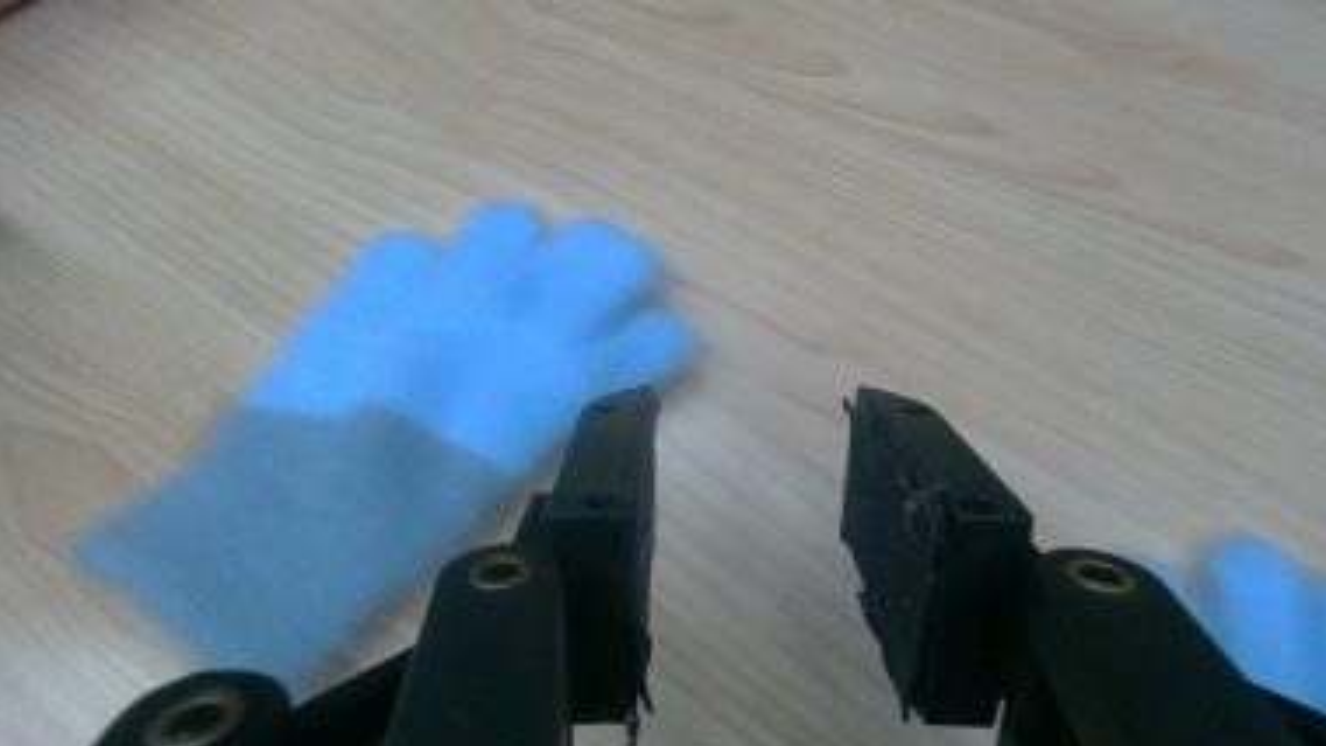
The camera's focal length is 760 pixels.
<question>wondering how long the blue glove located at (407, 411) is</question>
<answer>129 mm</answer>
